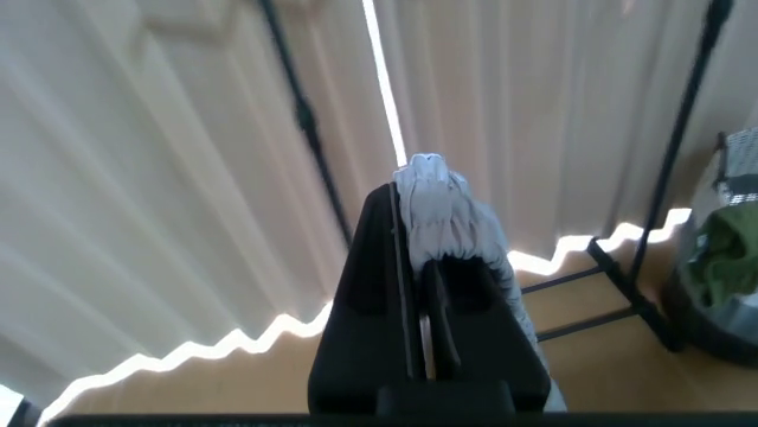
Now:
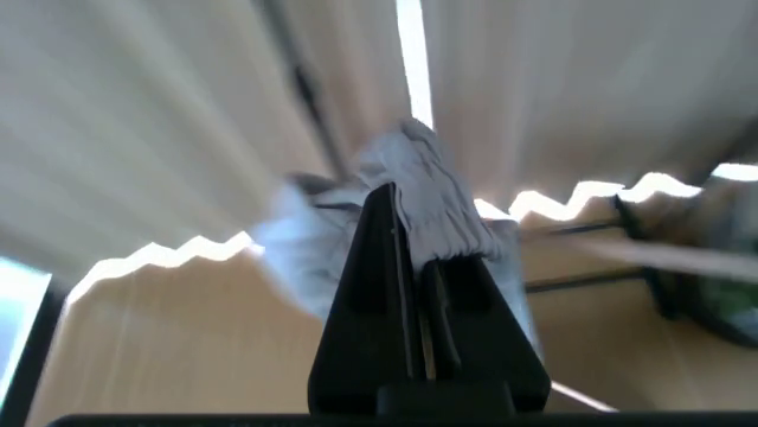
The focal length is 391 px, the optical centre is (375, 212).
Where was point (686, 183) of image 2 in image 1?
[647, 228]
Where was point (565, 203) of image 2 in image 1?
[549, 259]
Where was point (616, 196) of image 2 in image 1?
[592, 247]
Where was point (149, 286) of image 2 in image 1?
[136, 393]
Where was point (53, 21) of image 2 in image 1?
[105, 106]
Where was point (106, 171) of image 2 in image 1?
[117, 251]
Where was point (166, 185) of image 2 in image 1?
[172, 264]
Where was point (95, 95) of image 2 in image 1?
[124, 170]
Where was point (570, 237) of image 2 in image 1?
[560, 288]
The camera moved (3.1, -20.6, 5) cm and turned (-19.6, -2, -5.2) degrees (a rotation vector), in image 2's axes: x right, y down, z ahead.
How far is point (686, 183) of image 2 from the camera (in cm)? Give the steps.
Same point in image 1: (647, 228)
Lens distortion: small
With the camera's turn undone = (647, 228) rotated by (19.6, 2, 5.2) degrees = (681, 117)
Disparity in y = 117 - 183 = -66 px
Pixels from centre = 117 - 212 = -95 px
Depth = (focal length × move down - pixels from centre × move ahead) / disparity = (391 × (-20.6) - (-95) × 5) / (-66) = (-8054.6 - (-475)) / (-66) = -7579.6 / (-66) = 114.8 cm
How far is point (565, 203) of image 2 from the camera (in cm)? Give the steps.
Same point in image 1: (549, 259)
Lens distortion: small
With the camera's turn undone = (549, 259) rotated by (19.6, 2, 5.2) degrees = (569, 140)
Disparity in y = 140 - 203 = -63 px
Pixels from centre = 140 - 212 = -72 px
Depth = (focal length × move down - pixels from centre × move ahead) / disparity = (391 × (-20.6) - (-72) × 5) / (-63) = (-8054.6 - (-360)) / (-63) = -7694.6 / (-63) = 122.1 cm
